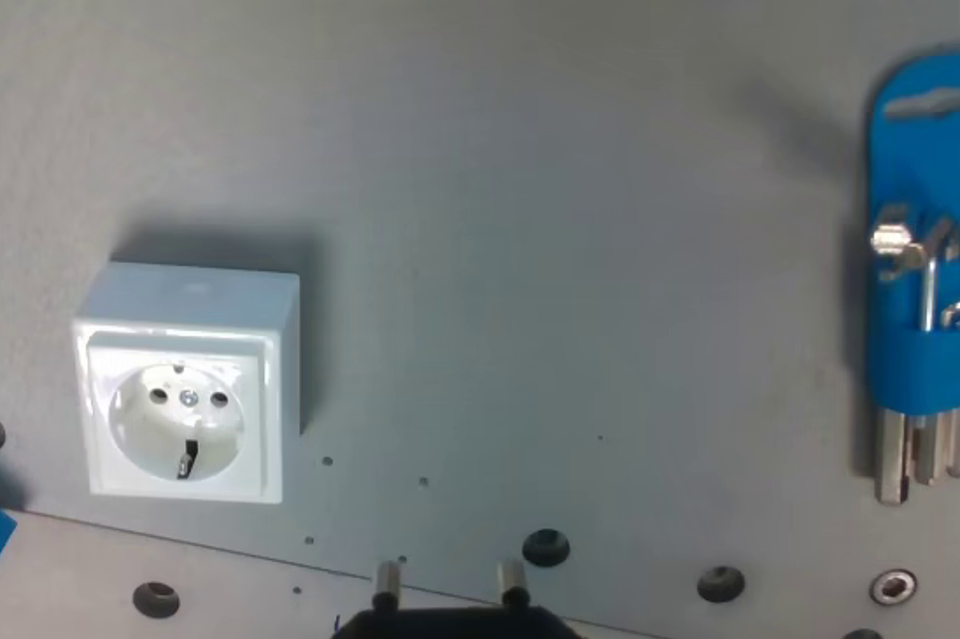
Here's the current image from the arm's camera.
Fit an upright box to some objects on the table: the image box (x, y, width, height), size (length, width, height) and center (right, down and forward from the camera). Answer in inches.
white power socket: [72, 263, 228, 241], [2.5, 2.4, 2.0], [-3.5, 0.7, 13.2] in

